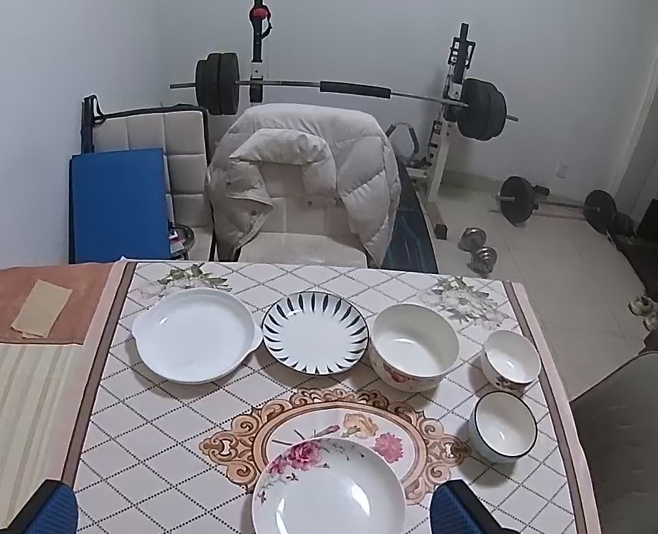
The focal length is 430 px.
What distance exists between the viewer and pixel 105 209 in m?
1.167

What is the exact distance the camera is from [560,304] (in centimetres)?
205.9

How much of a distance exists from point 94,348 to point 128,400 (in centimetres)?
13.4

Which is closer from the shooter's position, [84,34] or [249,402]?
[249,402]

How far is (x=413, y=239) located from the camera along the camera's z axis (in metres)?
1.962

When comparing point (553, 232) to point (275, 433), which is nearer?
point (275, 433)

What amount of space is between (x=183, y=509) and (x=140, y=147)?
1.143 meters

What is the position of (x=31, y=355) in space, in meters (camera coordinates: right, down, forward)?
(-0.535, 0.142, 0.635)

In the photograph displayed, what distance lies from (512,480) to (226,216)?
1.124 metres

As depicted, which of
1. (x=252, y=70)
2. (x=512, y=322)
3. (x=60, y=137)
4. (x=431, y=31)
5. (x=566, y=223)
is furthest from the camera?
(x=566, y=223)

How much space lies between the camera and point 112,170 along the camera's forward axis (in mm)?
1177

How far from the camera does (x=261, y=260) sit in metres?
1.338

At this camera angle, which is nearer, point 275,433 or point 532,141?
point 275,433

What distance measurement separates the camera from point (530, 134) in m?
2.520

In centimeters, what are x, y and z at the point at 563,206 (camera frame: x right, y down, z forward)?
(173.2, -52.0, 284.1)

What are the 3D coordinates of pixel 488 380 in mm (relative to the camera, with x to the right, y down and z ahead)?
(293, 189, 722)

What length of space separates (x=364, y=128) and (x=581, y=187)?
232.2 centimetres

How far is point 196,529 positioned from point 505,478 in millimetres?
474

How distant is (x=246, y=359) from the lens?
27.23 inches

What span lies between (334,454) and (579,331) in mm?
1871

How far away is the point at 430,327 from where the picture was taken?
769 millimetres

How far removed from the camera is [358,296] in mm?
835

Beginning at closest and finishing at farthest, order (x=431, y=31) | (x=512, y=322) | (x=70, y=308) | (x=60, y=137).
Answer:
(x=70, y=308) < (x=512, y=322) < (x=60, y=137) < (x=431, y=31)
